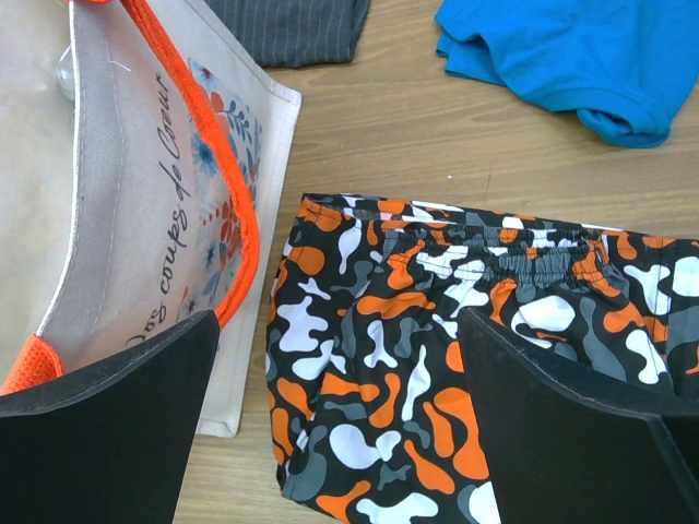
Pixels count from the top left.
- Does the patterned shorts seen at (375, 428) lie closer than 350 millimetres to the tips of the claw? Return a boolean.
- True
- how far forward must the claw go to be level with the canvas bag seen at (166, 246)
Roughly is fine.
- The canvas bag seen at (166, 246) is 80 millimetres ahead.
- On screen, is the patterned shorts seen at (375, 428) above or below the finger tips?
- The patterned shorts seen at (375, 428) appears below the finger tips in the picture.
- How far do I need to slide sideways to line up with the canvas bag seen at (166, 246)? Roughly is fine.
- Something like 96 millimetres to the left.
